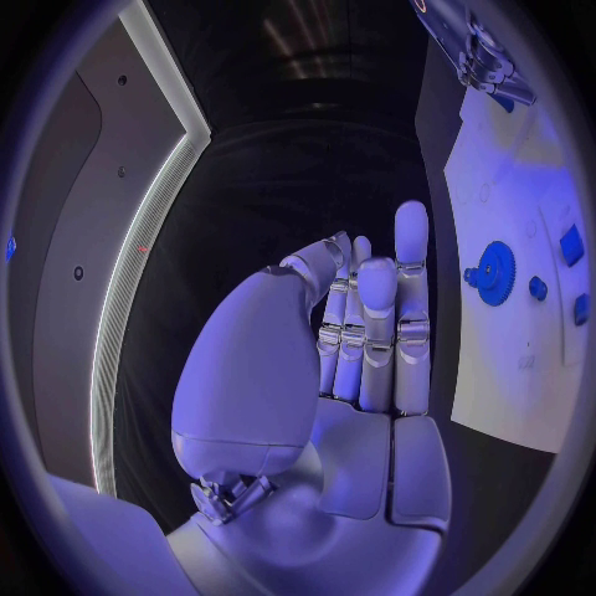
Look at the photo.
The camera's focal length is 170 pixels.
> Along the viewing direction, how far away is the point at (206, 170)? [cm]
Approx. 103.3 cm
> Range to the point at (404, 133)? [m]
Approx. 0.677 m
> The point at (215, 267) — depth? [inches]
Approx. 30.3 in
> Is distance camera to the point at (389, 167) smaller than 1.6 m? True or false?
True
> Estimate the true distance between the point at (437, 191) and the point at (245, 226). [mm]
Approx. 770 mm
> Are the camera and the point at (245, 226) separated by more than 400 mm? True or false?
True
